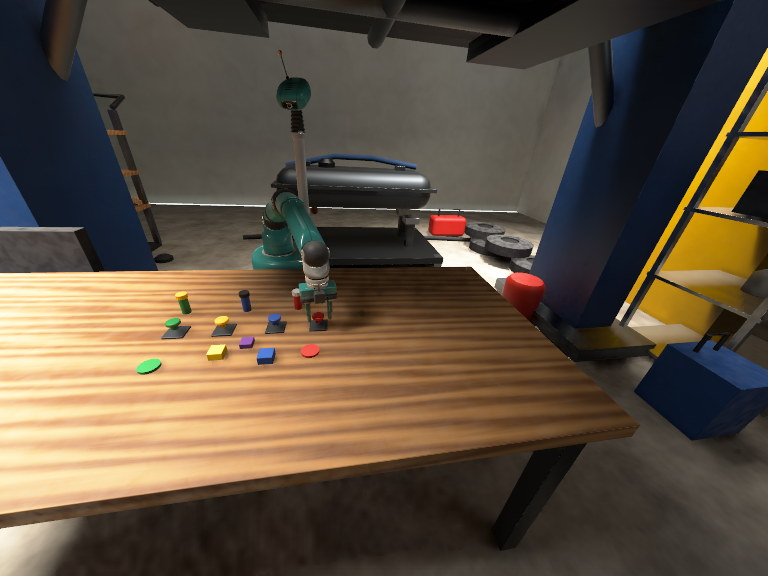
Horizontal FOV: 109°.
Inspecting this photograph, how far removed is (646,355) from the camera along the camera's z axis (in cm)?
219.8

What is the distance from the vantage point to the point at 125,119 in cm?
486.1

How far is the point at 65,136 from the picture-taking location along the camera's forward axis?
144.7 cm

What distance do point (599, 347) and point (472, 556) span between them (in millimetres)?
1743

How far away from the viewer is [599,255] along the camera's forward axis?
204.2 centimetres

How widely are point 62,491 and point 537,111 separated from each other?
25.872 feet

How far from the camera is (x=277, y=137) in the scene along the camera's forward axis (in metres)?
5.364

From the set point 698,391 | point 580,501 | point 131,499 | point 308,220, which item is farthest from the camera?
point 698,391

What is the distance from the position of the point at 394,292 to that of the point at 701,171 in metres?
3.108

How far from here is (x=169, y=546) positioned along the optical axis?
103.9 cm

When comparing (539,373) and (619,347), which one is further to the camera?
(619,347)

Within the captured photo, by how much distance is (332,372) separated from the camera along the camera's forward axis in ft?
2.496

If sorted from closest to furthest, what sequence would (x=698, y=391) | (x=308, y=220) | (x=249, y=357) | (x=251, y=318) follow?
1. (x=249, y=357)
2. (x=308, y=220)
3. (x=251, y=318)
4. (x=698, y=391)

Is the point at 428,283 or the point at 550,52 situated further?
the point at 550,52

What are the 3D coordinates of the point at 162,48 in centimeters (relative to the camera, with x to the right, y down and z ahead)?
(-366.2, -396.0, 450.9)

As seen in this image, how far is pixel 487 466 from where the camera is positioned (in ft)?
4.491

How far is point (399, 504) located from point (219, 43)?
6727mm

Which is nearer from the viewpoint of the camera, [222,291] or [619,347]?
[222,291]

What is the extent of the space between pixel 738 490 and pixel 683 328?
5.255 ft

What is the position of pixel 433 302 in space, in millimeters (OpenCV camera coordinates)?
(205, 60, 1127)

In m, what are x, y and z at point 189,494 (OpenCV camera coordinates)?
(-0.361, 0.383, 0.506)

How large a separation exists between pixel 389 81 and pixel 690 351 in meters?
5.895

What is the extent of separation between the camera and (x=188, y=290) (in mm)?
1096
